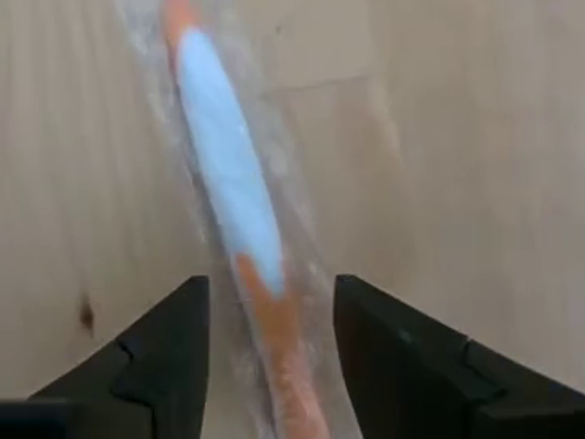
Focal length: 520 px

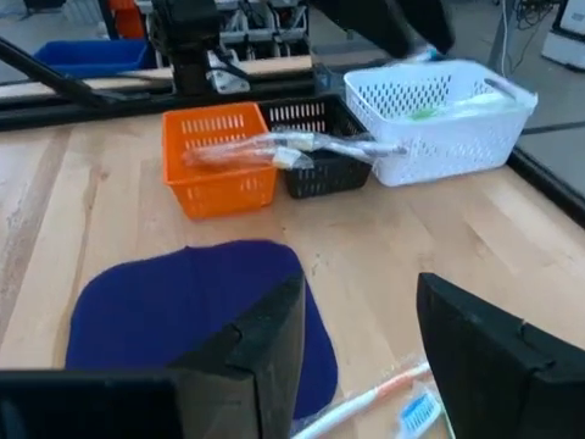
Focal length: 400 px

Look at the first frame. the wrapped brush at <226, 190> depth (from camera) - 11.5 centimetres
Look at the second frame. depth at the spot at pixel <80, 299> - 34.0 centimetres
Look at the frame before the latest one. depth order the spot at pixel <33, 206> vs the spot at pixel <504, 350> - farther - the spot at pixel <504, 350>
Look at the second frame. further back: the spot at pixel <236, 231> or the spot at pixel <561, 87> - the spot at pixel <561, 87>
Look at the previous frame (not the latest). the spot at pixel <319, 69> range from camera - 12.7 centimetres
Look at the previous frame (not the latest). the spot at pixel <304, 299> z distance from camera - 12.2 centimetres
